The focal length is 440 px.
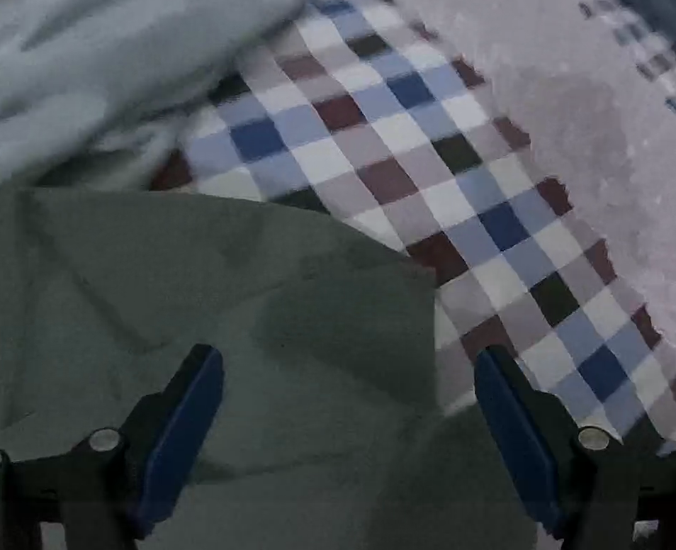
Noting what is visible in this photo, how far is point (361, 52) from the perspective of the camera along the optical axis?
0.837 feet

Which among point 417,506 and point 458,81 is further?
point 458,81

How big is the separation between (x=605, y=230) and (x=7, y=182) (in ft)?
1.054

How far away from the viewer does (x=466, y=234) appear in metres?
0.215

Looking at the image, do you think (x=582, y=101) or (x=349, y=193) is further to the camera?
(x=582, y=101)

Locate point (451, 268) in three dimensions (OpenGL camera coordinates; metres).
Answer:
(0.054, 0.002, -0.206)

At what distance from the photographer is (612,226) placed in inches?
9.13

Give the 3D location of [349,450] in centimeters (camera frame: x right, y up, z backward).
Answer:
(0.4, -6.8, -16.1)

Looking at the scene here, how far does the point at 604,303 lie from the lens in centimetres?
21.0

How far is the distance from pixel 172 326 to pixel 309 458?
0.245 ft

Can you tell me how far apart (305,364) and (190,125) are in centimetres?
13.5

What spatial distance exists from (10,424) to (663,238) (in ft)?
1.242

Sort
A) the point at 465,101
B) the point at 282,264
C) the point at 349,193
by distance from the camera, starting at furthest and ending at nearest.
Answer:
the point at 465,101
the point at 349,193
the point at 282,264

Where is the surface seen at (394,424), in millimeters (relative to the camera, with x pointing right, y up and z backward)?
(22, -60, -167)

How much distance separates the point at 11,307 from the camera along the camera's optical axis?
0.144 m

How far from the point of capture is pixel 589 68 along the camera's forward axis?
0.301m

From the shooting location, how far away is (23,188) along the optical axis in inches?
6.15

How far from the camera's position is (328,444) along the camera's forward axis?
160 mm

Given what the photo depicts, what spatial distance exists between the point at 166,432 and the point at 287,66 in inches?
8.90

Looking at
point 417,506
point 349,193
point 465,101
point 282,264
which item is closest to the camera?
point 417,506

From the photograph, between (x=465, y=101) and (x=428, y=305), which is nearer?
(x=428, y=305)

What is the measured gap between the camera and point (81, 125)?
6.45 inches

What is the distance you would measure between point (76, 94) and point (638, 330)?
31.6cm
